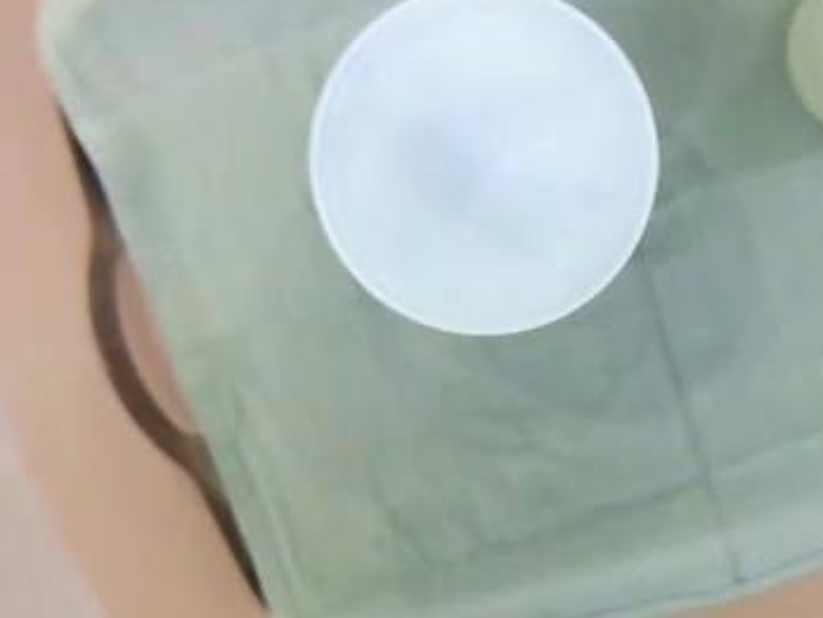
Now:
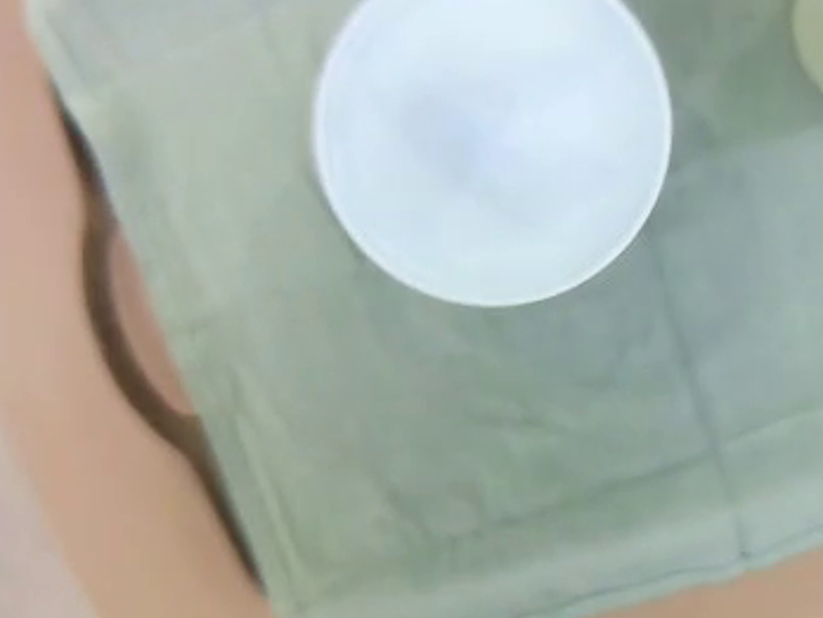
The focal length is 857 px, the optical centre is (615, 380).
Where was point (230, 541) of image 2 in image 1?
[233, 556]
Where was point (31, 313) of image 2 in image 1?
[43, 332]
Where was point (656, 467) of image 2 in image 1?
[650, 493]
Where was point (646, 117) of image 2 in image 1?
[635, 148]
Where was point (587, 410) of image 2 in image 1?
[582, 436]
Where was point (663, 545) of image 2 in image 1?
[657, 570]
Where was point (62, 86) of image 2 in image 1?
[71, 113]
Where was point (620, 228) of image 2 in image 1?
[608, 259]
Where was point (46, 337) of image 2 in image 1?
[56, 355]
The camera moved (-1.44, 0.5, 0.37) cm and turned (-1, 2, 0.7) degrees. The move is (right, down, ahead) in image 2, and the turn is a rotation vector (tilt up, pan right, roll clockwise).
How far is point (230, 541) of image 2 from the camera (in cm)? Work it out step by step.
In image 1: (233, 556)
Lens distortion: too large to triangulate
Depth by eye: about 34.3 cm
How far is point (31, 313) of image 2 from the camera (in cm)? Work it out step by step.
In image 1: (43, 332)
Lens distortion: too large to triangulate
Depth by eye: about 30.0 cm
